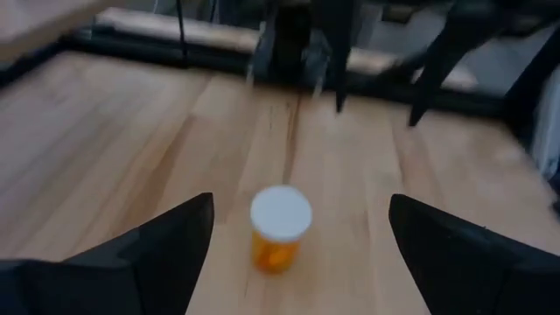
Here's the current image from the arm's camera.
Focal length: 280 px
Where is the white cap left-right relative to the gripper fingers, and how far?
Left by 11 mm
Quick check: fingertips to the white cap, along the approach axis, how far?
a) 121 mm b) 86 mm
b
